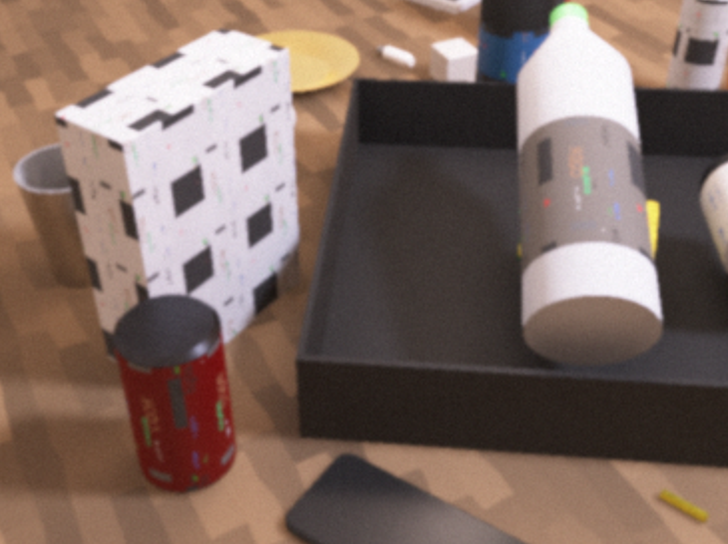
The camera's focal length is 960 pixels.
does the camera sit more than 150cm from pixel (x=52, y=289)
Answer:
No.
I want to know how far the can at (x=176, y=391) is from the camera. In cm, please.
Answer:
57.1cm.
Which has the larger distance to the camera, pixel (x=527, y=30) or pixel (x=192, y=222)?
Answer:
Pixel (x=527, y=30).
Please report the distance between the lens and pixel (x=112, y=317). In cm, please.
Answer:
69.6cm.
